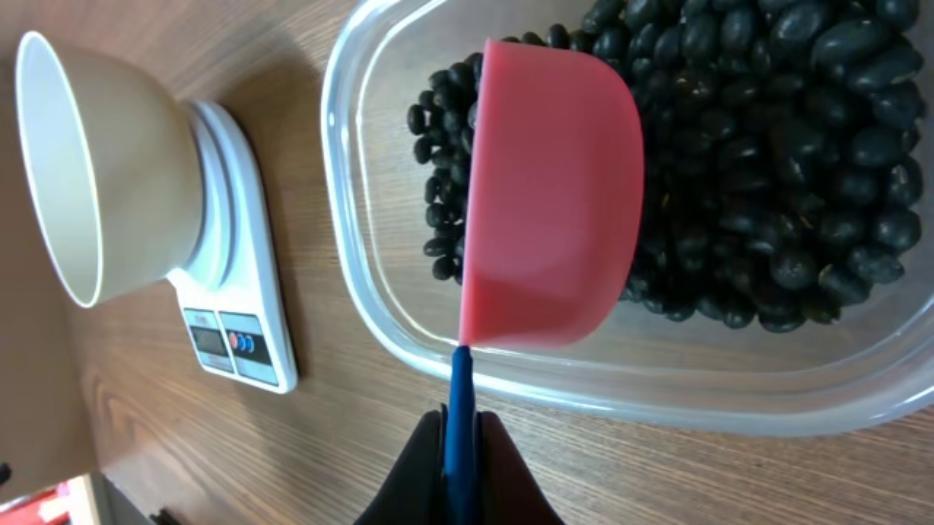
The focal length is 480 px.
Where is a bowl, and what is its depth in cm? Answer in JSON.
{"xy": [105, 133], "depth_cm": 24.7}
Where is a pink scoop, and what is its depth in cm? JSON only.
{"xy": [559, 165], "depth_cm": 9.1}
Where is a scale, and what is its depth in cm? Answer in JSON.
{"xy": [225, 283], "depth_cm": 34.2}
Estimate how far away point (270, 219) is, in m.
0.335
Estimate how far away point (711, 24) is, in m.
0.111
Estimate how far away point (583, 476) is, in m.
0.205
